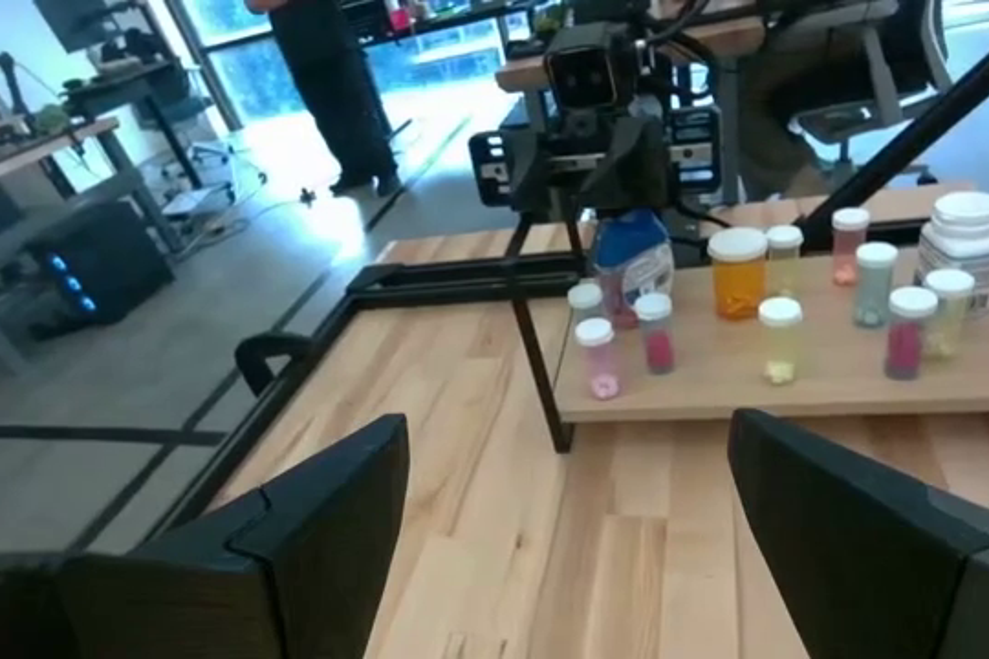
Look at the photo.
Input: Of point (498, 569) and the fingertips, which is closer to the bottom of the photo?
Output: point (498, 569)
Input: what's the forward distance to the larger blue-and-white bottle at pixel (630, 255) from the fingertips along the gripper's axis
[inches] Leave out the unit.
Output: 15.0
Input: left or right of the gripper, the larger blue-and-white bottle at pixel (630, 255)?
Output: right
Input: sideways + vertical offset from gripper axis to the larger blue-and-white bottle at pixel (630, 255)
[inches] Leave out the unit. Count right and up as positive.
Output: 3.3, -1.9
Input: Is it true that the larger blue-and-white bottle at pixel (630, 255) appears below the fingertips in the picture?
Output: no
